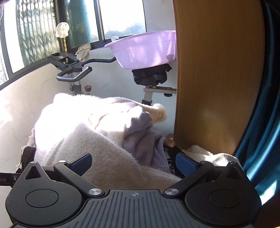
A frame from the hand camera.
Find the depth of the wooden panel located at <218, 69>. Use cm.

33.0 cm

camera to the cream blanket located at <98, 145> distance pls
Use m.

0.187 m

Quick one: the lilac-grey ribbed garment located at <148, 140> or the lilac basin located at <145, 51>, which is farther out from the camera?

the lilac basin

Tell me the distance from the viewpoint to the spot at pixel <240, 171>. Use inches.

2.5 in

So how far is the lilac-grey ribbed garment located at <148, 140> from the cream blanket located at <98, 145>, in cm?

10.5 cm

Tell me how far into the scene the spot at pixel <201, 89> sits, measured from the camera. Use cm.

39.3 cm

